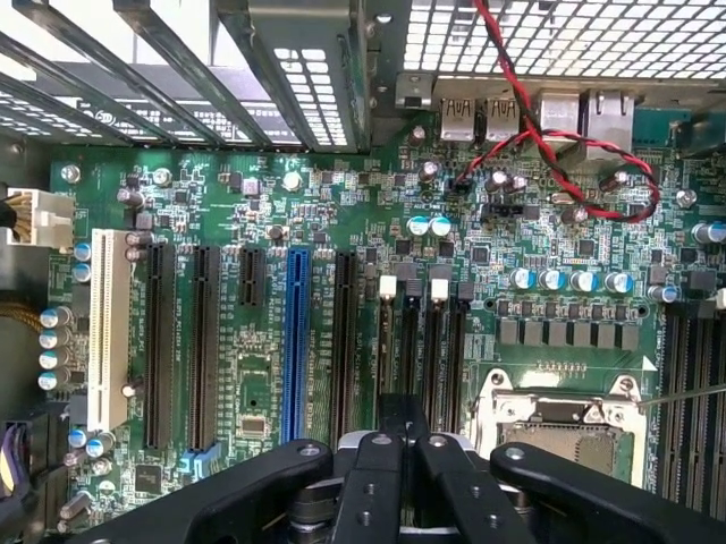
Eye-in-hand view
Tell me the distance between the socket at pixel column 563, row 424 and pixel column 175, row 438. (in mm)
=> 172
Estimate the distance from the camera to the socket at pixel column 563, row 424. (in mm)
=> 192
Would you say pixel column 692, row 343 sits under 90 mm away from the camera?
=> no
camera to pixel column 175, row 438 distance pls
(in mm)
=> 201
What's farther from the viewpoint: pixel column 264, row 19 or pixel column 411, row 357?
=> pixel column 411, row 357
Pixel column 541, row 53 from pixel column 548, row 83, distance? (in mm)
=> 19
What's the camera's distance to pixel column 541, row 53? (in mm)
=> 141
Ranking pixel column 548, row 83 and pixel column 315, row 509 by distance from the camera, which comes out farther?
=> pixel column 548, row 83
